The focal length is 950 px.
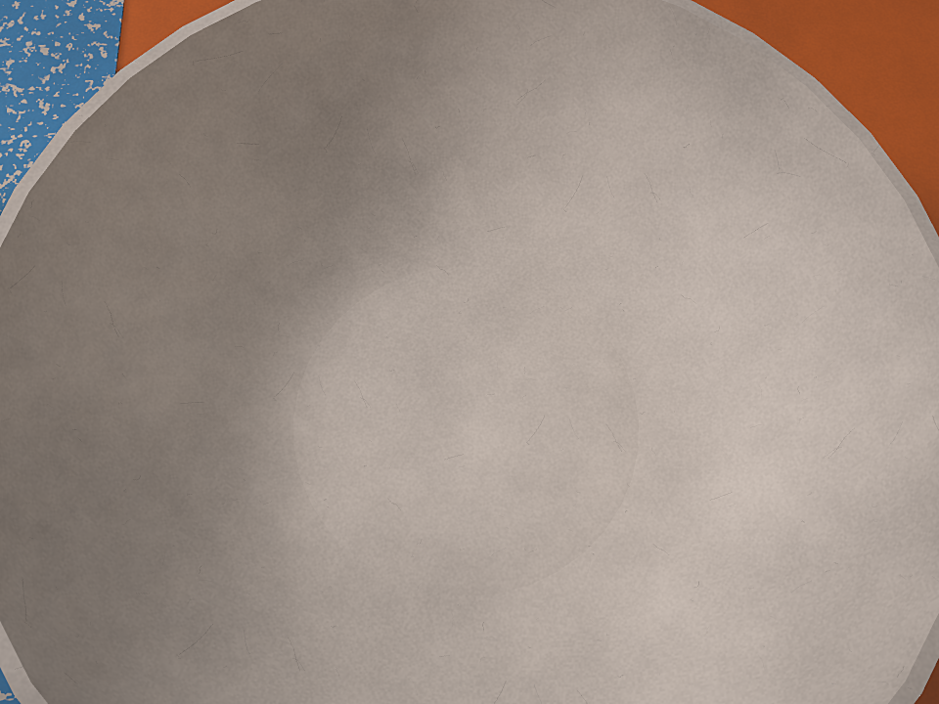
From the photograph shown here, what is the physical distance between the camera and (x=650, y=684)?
0.604 ft

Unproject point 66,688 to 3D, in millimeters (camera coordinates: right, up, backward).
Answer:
(-66, -55, -155)

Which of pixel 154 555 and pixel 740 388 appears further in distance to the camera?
pixel 740 388

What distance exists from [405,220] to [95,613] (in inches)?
4.47

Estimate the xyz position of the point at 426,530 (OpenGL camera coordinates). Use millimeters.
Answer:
(-9, -39, -207)

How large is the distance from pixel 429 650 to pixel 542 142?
12.1cm

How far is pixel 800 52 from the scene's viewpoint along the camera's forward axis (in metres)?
0.264

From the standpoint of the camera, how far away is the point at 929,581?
164mm

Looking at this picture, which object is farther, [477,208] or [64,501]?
[477,208]

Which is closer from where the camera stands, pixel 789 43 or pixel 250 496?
pixel 250 496

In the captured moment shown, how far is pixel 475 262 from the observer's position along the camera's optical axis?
232 mm

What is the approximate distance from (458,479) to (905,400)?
9.4cm

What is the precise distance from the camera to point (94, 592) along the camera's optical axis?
17.6 centimetres

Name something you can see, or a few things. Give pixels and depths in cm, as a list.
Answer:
- bowl (468, 371): 22.1 cm

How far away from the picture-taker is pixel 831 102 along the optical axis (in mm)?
197

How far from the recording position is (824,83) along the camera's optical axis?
10.23 inches

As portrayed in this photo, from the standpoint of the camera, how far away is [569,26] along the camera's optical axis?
0.217 meters

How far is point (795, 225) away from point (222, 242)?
0.129 metres
